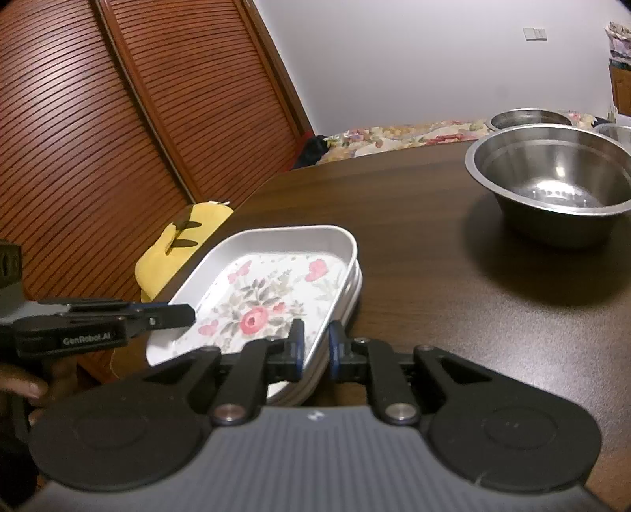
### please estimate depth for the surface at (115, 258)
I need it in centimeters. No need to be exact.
72 cm

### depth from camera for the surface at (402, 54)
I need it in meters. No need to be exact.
1.64 m

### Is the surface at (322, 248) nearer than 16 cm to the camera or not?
no

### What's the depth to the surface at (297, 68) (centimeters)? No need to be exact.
205 cm

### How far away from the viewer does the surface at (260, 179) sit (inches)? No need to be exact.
47 in

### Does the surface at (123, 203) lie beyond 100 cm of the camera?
no

